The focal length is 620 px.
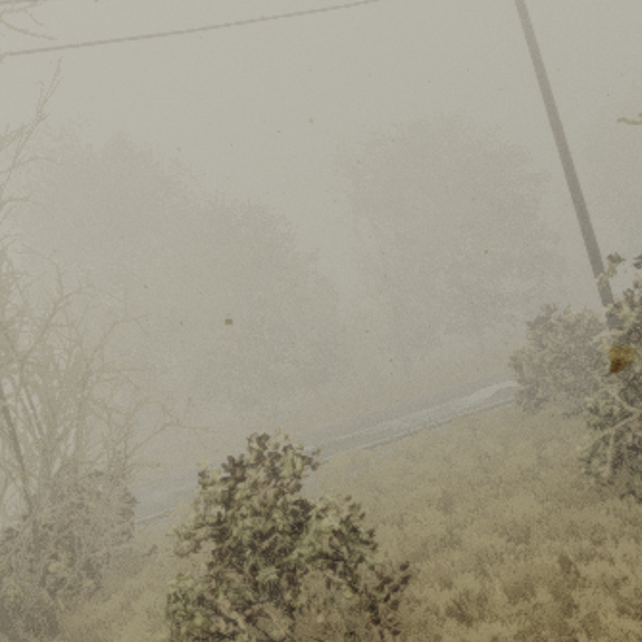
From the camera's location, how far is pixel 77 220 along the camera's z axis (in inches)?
1274

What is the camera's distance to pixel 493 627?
691cm

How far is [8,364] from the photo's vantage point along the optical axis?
39.0 feet

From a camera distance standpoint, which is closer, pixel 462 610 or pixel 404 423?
pixel 462 610

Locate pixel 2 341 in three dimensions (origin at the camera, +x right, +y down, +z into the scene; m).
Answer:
(-5.47, 0.32, 10.24)

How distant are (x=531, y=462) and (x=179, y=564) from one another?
24.2 ft

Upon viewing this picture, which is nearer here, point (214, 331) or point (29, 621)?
point (29, 621)

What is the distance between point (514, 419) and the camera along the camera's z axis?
61.0 ft

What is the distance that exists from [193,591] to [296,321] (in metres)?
31.0

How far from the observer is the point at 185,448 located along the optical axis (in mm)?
32133

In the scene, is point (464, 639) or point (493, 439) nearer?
point (464, 639)

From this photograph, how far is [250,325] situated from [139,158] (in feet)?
38.4

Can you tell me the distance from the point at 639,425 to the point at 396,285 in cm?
3226

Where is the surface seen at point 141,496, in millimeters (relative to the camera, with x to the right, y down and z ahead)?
(-6150, 5895, 20826)

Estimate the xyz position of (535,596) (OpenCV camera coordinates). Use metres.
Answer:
(2.67, 3.44, 8.13)

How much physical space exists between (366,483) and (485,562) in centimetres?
622

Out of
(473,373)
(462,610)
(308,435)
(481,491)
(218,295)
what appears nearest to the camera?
(462,610)

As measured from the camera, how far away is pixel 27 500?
10165mm

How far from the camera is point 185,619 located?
23.6 ft

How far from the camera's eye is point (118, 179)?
32111mm

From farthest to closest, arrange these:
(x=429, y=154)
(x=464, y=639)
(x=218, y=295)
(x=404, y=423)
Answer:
(x=429, y=154)
(x=218, y=295)
(x=404, y=423)
(x=464, y=639)
